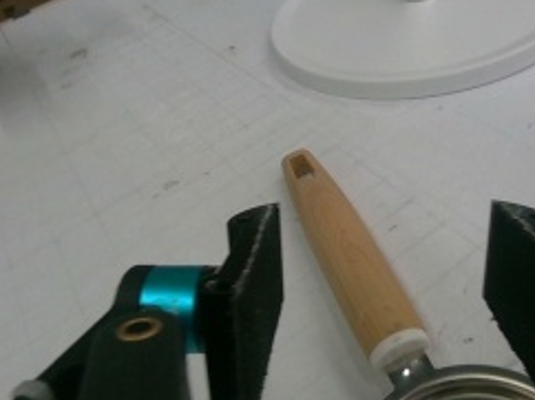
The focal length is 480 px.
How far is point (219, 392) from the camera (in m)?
0.073
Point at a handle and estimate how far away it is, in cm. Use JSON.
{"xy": [385, 325], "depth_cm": 15.4}
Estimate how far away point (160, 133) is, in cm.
29.5
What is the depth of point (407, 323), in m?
0.153
